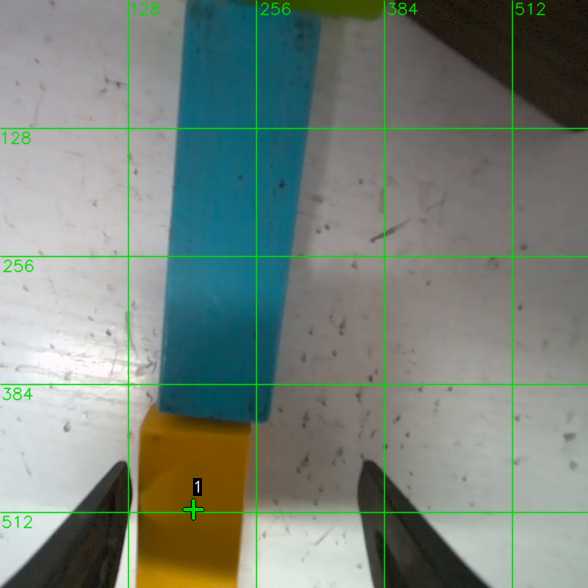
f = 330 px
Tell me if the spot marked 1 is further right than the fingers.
no
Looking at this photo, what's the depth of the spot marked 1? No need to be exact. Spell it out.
nine centimetres
